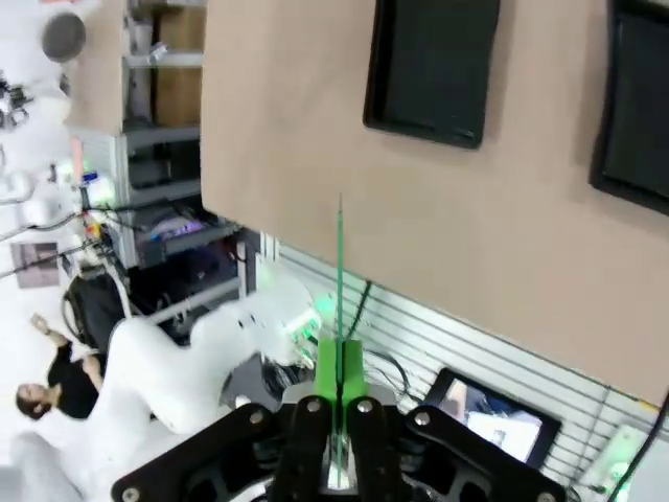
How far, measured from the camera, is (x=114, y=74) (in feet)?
3.797

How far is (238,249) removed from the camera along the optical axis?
85.90 inches

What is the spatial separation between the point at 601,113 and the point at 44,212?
5.594 ft

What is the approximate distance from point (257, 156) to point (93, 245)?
1.693 m

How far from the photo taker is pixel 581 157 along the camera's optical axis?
0.296 meters

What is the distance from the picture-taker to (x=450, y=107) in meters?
0.366

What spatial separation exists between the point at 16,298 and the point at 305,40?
9.383 feet

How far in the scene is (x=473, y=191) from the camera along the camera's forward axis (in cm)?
38.1

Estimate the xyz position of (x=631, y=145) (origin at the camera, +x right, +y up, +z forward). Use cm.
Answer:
(27.9, 10.8, 25.8)

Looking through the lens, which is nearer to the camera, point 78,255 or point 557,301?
point 557,301

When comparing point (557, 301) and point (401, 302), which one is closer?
point (557, 301)

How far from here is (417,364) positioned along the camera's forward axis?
669mm

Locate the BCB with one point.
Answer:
(340,263)

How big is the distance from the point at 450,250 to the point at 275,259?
49.1cm

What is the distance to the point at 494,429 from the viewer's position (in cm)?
53.1

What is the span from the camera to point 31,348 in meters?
2.203

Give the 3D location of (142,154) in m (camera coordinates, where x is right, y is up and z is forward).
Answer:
(-1.189, 0.666, 2.053)

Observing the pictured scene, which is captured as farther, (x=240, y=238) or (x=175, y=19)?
(x=240, y=238)
